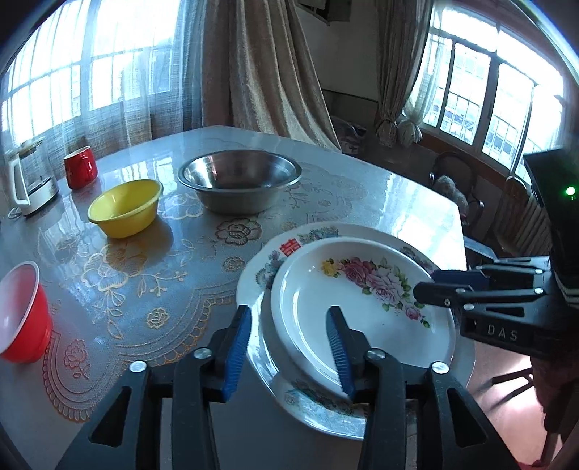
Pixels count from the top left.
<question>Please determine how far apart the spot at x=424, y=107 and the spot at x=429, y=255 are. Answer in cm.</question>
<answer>That's roughly 210.1 centimetres.</answer>
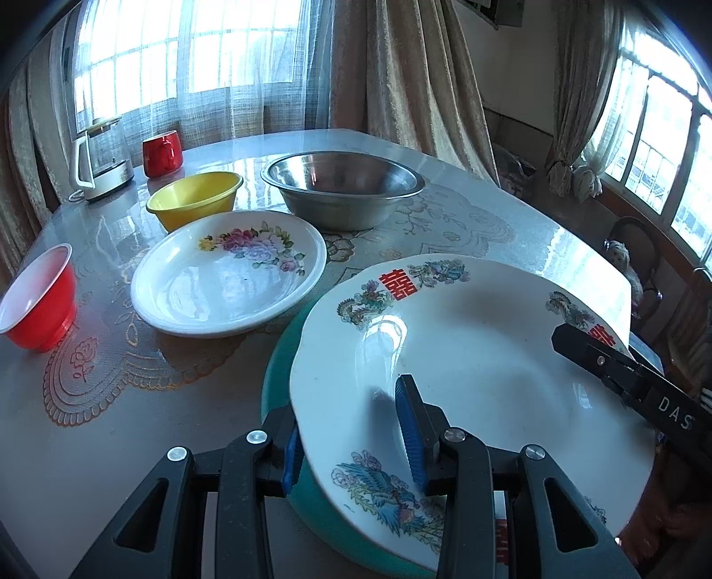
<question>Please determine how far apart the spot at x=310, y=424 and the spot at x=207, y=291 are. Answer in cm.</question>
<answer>That's roughly 15.3 centimetres.</answer>
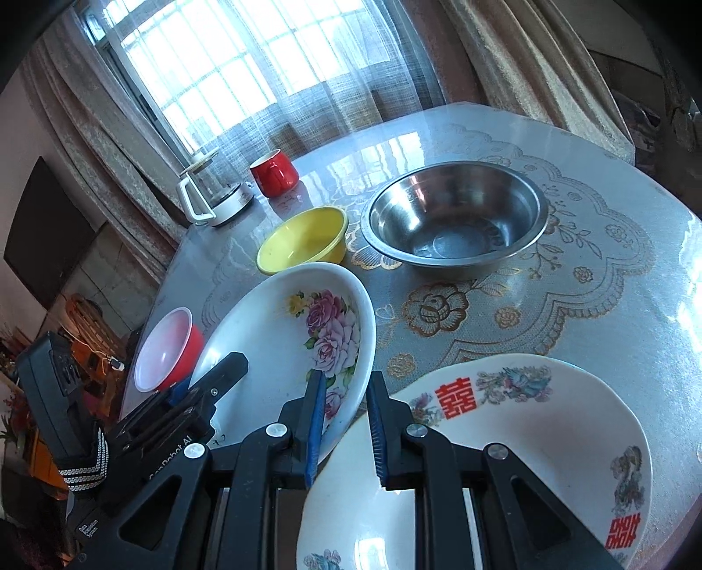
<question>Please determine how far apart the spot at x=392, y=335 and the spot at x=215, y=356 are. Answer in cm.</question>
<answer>That's roughly 14.3 centimetres.</answer>
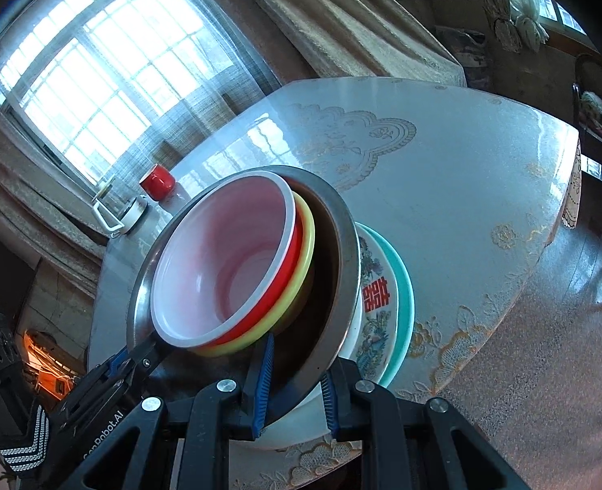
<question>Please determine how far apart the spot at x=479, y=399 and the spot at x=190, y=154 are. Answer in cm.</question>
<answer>That's roughly 134.6 centimetres.</answer>
